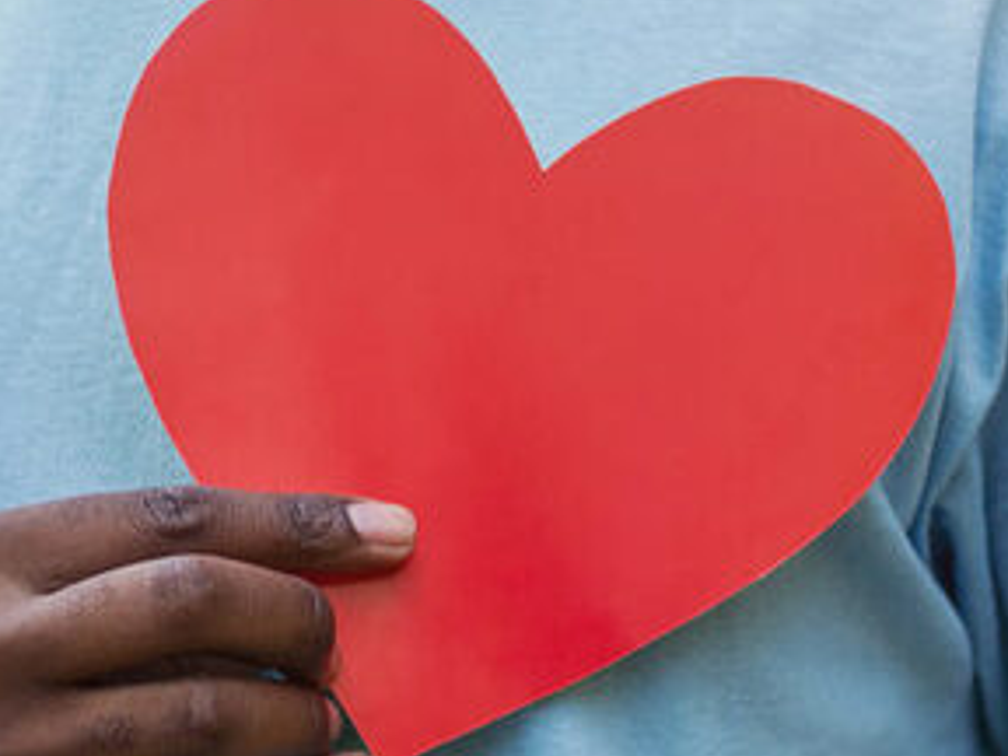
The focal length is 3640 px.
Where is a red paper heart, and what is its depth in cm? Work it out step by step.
Pixel: (516, 327)
Endpoints: (110, 201), (894, 446)
Size in pixels = √((894 − 110)² + (446 − 201)²) = 821 px
Actual size ≈ 19.8 cm
Depth = focal length × actual size ÷ size in pixels = 3640 × 19.8 ÷ 821 = 87.8 cm
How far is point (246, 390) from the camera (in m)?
0.882
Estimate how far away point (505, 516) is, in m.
0.870
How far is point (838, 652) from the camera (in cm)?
89.0
